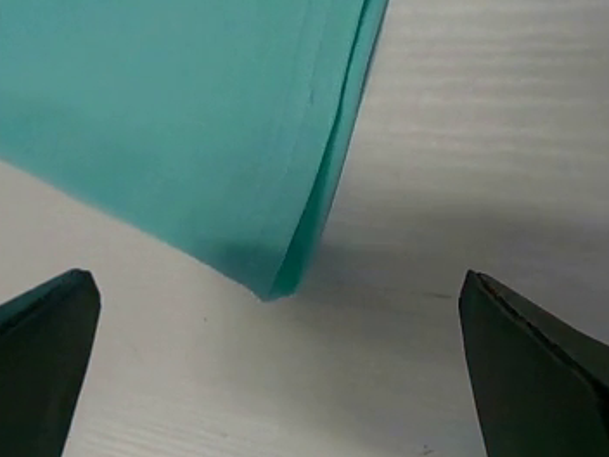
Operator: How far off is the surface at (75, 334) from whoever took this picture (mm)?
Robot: The surface at (75, 334) sits about 135 mm away.
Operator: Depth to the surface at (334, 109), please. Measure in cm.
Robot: I'd say 16.5 cm.
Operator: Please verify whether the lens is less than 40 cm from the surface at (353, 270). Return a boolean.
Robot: true
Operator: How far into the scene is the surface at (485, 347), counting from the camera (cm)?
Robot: Roughly 13.2 cm.
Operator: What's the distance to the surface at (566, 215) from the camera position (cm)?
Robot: 15.1 cm from the camera.
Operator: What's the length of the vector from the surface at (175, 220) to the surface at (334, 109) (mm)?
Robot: About 64 mm.
